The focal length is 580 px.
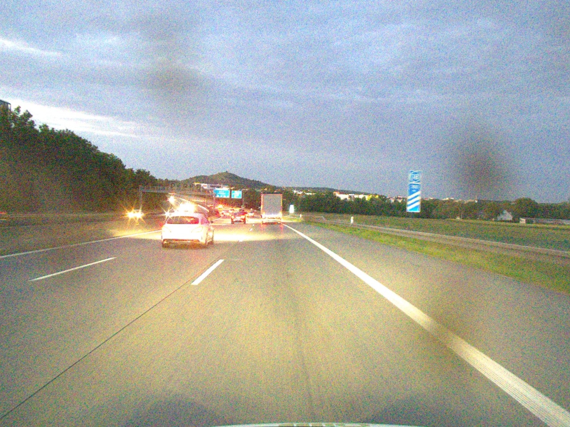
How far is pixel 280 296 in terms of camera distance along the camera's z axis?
10561 millimetres

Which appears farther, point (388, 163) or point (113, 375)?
point (388, 163)

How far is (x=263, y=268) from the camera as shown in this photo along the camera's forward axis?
52.0 ft

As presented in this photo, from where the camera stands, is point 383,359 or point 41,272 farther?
point 41,272

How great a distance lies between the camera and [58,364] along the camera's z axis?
584 centimetres

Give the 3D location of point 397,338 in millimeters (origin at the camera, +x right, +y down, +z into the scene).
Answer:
(1404, 1487, 7158)

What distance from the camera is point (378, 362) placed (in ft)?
19.4

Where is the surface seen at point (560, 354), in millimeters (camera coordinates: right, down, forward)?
(3029, 1480, 6291)

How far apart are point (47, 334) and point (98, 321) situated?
866 millimetres

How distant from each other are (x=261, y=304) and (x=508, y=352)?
176 inches

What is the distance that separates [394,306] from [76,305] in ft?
17.1

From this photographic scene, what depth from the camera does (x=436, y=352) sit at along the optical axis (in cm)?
635

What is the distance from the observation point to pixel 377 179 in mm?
31619

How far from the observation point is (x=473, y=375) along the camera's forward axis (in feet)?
18.1

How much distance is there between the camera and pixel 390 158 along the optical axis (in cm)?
3160

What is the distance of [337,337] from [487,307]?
359 centimetres

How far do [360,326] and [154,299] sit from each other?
13.2ft

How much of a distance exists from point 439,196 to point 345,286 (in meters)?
20.6

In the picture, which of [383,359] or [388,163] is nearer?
[383,359]

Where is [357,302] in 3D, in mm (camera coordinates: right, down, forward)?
(1246, 1473, 9899)

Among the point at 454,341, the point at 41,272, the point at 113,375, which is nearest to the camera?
the point at 113,375

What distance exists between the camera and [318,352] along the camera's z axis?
641cm

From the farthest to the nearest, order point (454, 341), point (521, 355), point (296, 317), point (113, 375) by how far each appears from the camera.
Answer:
point (296, 317) → point (454, 341) → point (521, 355) → point (113, 375)
